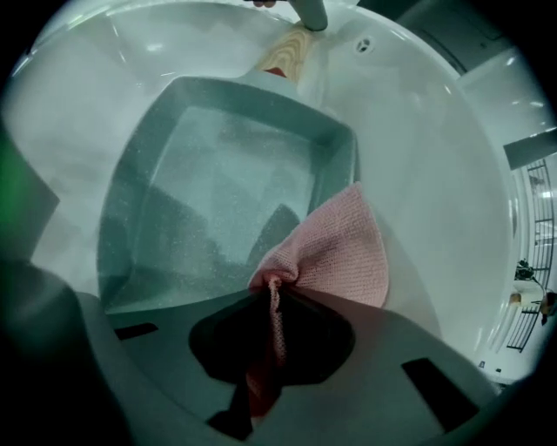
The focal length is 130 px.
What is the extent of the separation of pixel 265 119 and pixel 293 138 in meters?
0.032

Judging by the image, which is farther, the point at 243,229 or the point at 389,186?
the point at 243,229

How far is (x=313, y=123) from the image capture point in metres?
0.098

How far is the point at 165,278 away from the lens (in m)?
0.091

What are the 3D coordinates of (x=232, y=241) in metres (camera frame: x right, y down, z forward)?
(-0.037, 0.018, 0.105)

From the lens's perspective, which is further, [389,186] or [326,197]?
[326,197]

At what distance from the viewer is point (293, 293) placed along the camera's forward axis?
90 millimetres

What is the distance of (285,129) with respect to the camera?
11.1 centimetres

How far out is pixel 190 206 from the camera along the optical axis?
9.7cm

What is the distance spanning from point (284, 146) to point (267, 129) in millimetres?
24

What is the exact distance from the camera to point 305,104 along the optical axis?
0.083 meters

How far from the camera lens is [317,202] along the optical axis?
0.118 m

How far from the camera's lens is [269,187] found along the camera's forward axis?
0.369 ft

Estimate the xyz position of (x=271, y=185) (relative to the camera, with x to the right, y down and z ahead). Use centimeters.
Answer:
(-0.6, -3.1, 11.3)

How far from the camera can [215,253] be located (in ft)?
0.334

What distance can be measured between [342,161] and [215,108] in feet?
0.418

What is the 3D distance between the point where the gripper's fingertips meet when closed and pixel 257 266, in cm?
1.8

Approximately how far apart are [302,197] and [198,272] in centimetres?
11.4

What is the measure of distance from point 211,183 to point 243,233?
5.0 cm

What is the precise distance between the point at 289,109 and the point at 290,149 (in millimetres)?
36

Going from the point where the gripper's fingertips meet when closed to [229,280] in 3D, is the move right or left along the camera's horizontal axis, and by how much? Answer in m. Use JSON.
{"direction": "left", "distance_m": 0.035}

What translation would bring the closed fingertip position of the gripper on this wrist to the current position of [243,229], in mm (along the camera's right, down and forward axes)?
(-22, -46, 1)

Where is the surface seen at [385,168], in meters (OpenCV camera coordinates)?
(0.077, -0.037, 0.075)
